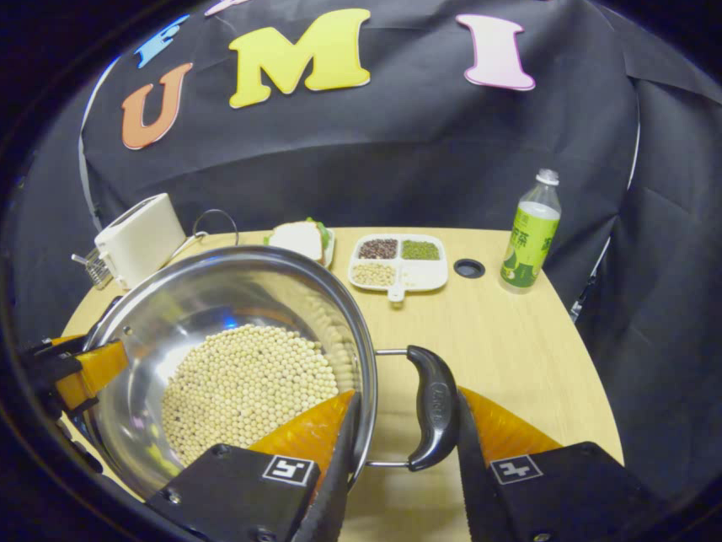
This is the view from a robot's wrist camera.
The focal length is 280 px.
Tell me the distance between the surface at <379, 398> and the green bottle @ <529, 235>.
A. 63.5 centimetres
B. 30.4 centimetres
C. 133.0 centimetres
B
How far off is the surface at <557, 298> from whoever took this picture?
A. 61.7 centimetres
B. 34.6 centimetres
B
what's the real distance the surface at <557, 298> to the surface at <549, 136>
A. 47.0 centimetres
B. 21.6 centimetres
A
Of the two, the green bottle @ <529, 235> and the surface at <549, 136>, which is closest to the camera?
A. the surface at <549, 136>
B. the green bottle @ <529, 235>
B
